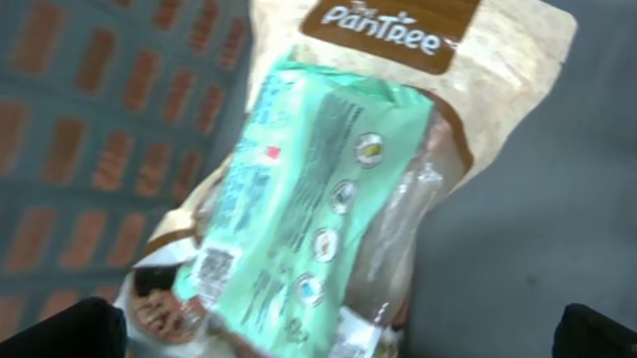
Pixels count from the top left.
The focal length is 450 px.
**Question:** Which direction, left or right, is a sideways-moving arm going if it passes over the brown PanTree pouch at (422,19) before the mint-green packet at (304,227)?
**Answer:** Left.

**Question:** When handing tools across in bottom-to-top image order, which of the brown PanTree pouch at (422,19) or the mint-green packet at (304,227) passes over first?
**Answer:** The mint-green packet.

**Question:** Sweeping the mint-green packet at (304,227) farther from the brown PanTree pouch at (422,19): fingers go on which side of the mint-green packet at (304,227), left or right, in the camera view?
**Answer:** Right.

